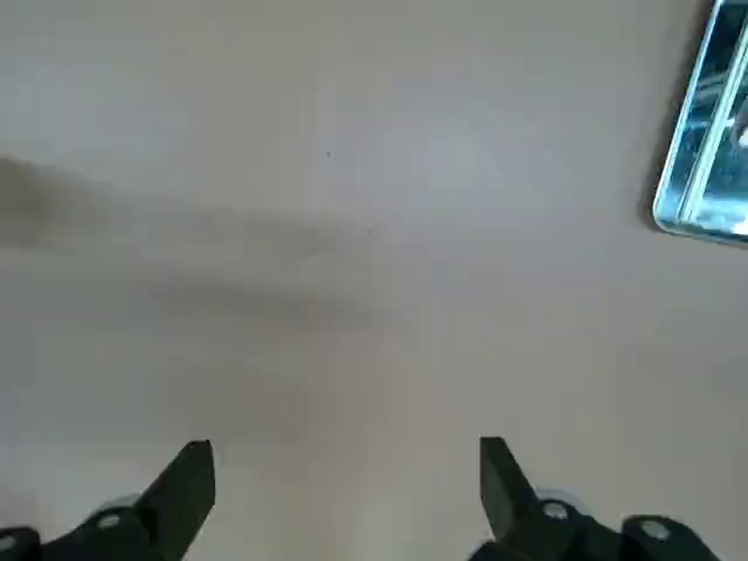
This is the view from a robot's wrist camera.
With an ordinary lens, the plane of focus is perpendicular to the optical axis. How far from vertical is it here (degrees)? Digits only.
79

